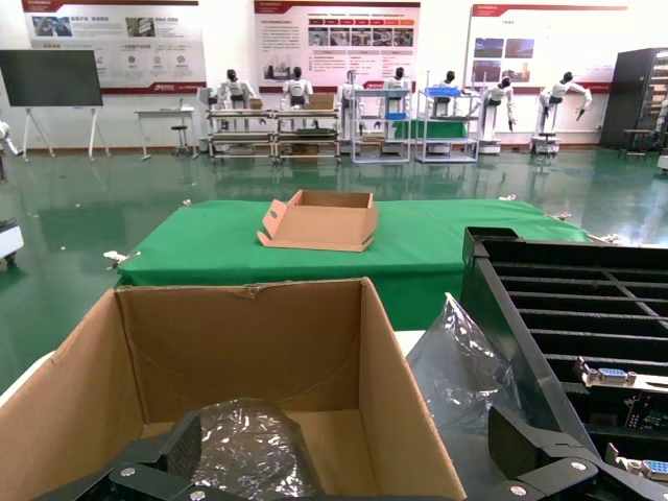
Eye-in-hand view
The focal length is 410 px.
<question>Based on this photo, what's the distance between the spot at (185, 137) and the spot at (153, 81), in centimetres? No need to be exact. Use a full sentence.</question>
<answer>The 3D distance between the spot at (185, 137) and the spot at (153, 81) comes to 91 centimetres.</answer>
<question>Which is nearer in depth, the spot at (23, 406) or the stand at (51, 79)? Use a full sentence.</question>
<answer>The nearer to the camera, of the spot at (23, 406) and the stand at (51, 79), is the spot at (23, 406).</answer>
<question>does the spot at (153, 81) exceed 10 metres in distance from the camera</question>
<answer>no</answer>
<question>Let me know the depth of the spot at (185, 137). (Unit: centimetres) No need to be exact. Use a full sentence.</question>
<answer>The distance from the camera to the spot at (185, 137) is 614 centimetres.</answer>
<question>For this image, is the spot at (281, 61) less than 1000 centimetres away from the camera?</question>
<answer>yes</answer>
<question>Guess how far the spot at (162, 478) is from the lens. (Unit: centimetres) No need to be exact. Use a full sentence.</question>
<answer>The estimated depth of the spot at (162, 478) from the camera is 12 centimetres.</answer>
